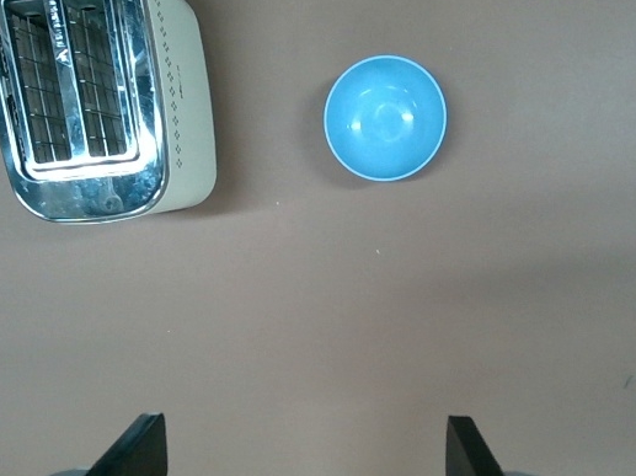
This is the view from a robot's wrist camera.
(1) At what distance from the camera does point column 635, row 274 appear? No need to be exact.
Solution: 23 inches
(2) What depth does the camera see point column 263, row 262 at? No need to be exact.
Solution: 24 inches
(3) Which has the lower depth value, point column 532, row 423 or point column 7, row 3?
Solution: Point column 7, row 3
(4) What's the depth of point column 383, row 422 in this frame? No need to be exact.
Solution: 25 inches
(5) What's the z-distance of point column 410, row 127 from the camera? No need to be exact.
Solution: 22 inches
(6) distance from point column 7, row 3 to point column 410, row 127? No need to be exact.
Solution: 16 inches
